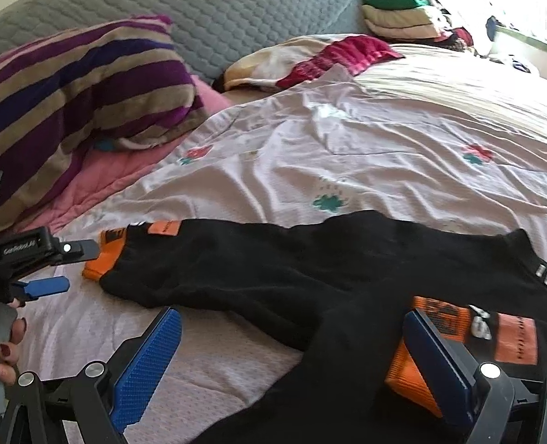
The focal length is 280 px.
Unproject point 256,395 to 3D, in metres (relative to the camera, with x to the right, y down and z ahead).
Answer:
(-0.014, 0.124, 0.173)

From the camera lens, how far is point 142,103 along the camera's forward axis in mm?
459

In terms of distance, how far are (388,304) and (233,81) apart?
0.78 meters

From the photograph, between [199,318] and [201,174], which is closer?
[199,318]

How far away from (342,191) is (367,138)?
16.2 cm

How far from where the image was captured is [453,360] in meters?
0.07

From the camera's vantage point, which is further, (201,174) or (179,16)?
(179,16)

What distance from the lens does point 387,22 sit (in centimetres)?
132.5

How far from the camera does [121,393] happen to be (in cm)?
6.1

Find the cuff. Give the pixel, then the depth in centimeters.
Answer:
(107, 261), 30.5 centimeters

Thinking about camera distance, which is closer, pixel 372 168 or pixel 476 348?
pixel 476 348

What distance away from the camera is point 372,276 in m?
0.23

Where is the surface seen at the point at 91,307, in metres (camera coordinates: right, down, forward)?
(-0.210, 0.094, 0.261)

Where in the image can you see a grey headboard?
(203,3)

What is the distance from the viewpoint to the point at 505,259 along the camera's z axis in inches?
8.15

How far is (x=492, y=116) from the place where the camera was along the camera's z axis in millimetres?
457

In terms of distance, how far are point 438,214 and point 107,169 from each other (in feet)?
1.85

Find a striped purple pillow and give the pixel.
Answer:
(57, 103)

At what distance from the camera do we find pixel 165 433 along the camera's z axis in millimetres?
155

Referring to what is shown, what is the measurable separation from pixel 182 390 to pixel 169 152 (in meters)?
0.45
